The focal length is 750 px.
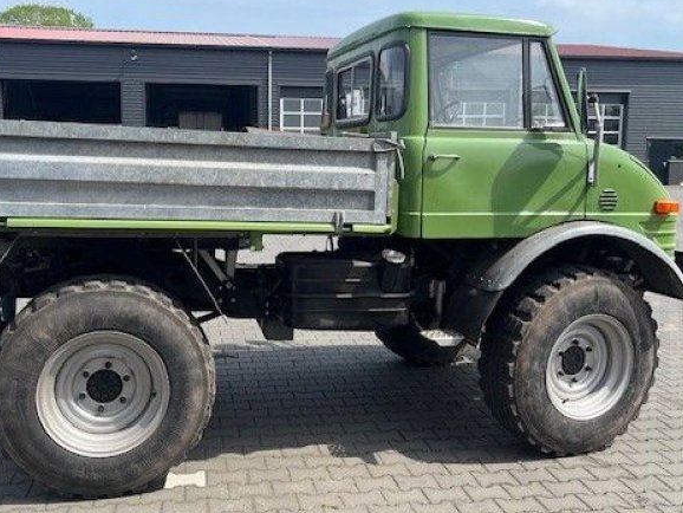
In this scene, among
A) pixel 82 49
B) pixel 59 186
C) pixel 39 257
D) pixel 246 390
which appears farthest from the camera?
pixel 82 49

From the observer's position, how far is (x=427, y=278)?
190 inches

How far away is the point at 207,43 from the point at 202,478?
95.9 ft

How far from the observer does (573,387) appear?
465 centimetres

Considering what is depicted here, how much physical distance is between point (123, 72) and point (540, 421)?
28.8m

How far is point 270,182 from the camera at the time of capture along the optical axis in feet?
12.6

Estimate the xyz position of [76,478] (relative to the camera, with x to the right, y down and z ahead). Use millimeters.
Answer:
(-1334, 1114, 3712)

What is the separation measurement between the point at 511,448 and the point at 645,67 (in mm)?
33986

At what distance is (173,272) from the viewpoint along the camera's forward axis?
437 centimetres

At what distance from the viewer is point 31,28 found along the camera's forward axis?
1330 inches

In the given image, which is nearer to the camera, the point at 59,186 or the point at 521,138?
the point at 59,186

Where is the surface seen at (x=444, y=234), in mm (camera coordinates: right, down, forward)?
(587, -126, 4310)

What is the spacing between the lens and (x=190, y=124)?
108ft

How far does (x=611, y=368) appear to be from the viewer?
15.3 ft

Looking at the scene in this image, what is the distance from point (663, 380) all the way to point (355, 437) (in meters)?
2.93

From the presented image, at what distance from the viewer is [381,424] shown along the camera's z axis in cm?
500

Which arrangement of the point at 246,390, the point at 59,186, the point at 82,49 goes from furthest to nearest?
1. the point at 82,49
2. the point at 246,390
3. the point at 59,186

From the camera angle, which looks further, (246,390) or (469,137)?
(246,390)

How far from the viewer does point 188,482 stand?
13.2ft

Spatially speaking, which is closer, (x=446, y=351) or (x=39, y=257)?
(x=39, y=257)

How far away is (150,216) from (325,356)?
3259 mm

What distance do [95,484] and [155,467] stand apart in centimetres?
31

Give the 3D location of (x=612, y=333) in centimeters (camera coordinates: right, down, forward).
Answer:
(162, 46, 460)
